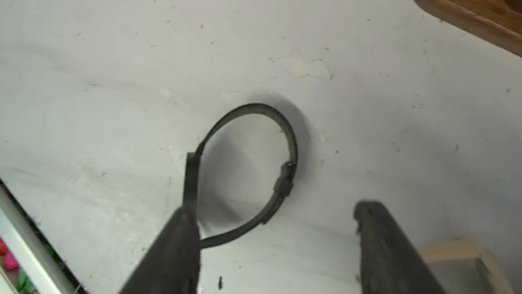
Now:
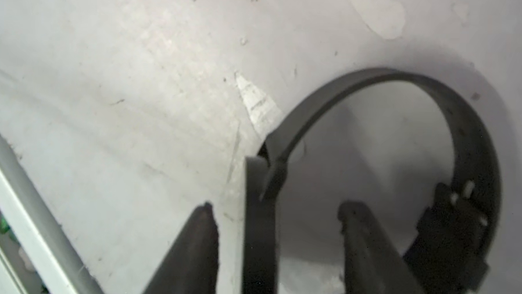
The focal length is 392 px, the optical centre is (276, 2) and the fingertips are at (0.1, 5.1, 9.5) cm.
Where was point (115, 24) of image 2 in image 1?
[100, 131]
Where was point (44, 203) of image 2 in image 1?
[54, 251]
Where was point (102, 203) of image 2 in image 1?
[91, 240]
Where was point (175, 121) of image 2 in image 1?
[136, 178]
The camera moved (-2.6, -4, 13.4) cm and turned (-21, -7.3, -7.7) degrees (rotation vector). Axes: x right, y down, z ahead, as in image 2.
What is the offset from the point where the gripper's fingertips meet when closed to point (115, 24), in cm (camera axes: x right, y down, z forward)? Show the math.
Same point in image 1: (100, 131)
Lens distortion: small, but non-square pixels can throw off triangulation
Estimated depth ≈ 13.4 cm
Right of the camera = (x - centre x) · depth / focal length = (115 - 276) · 13.4 / 392 = -5.5 cm
Down from the camera = (y - centre y) · depth / focal length = (24 - 2) · 13.4 / 392 = 0.8 cm
Offset = (right, down, depth) - fingertips = (-5.5, 0.8, 13.4) - (0.1, 5.1, 9.5) = (-5.6, -4.3, 3.9) cm
Would the fingertips close on that exact spot? no
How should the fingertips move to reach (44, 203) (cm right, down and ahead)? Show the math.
Same point in image 1: (54, 251)
Lens distortion: small
Without the rotation = (54, 251) rotated by (21, 7.3, 7.7) degrees = (122, 51)
Parallax in y = 51 - 203 = -152 px
Pixels from centre = 51 - 2 = 49 px
Depth = (focal length · move down - pixels from centre · move ahead) / parallax = (392 · (-4) - 49 · 13.4) / (-152) = (-1568 - 656.6) / (-152) = -2224.6 / (-152) = 14.6 cm
Right of the camera ≈ -8.6 cm
Down from the camera ≈ 7.0 cm
Offset = (right, down, depth) - fingertips = (-8.6, 7.0, 14.6) - (0.1, 5.1, 9.5) = (-8.7, 1.9, 5.1) cm
Would the fingertips close on that exact spot? no
